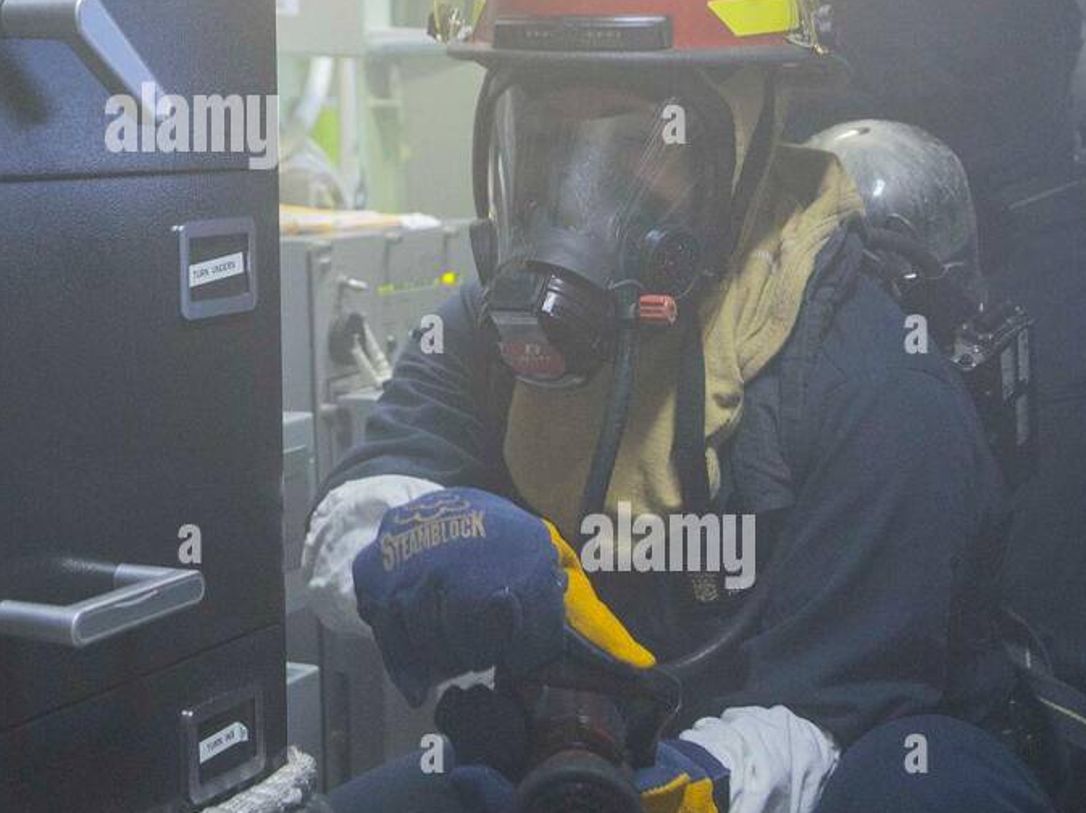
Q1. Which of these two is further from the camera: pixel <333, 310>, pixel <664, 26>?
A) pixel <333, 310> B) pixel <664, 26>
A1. A

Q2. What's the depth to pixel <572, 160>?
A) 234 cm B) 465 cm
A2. A

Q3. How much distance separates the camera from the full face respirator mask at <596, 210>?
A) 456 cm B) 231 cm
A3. B

